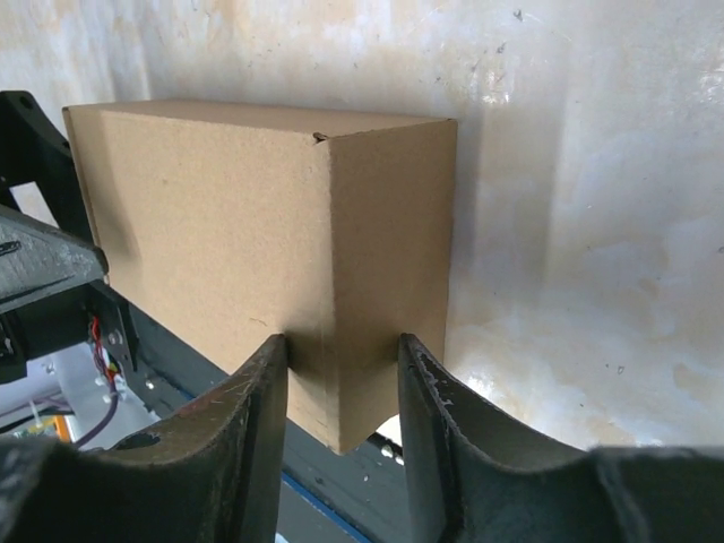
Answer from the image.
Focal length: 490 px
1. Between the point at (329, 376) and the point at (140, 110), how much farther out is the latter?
It's 0.052 metres deeper.
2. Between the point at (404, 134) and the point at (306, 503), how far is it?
It's about 0.220 metres.
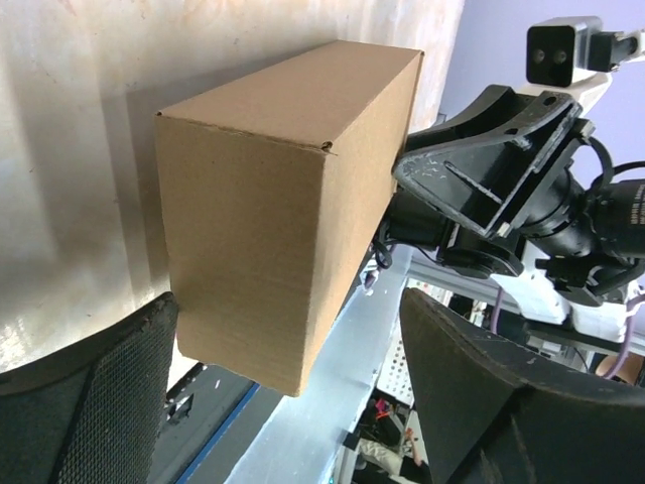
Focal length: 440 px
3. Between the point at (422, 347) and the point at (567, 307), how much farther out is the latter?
It's 0.442 metres deeper.
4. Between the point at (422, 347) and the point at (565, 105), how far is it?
It's about 0.232 metres.
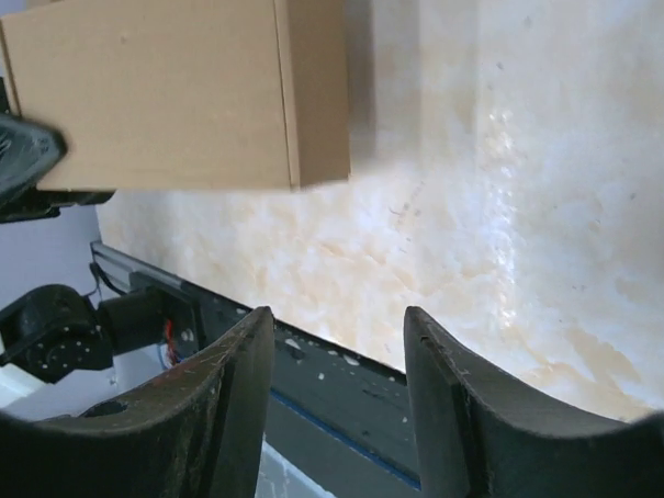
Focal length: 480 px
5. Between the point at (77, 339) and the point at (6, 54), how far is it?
It's about 0.287 metres.
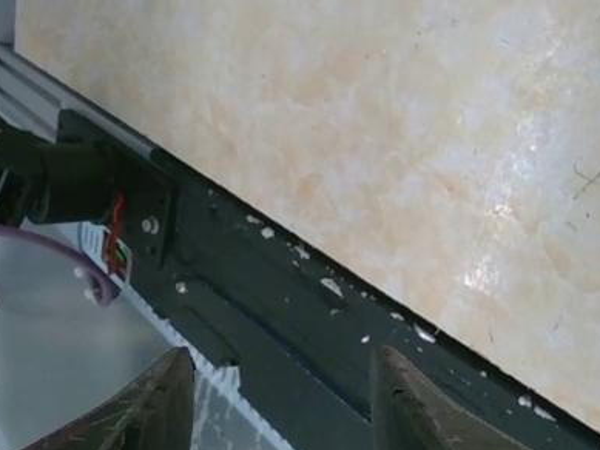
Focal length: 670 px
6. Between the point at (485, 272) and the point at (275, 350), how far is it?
It's about 0.155 metres.
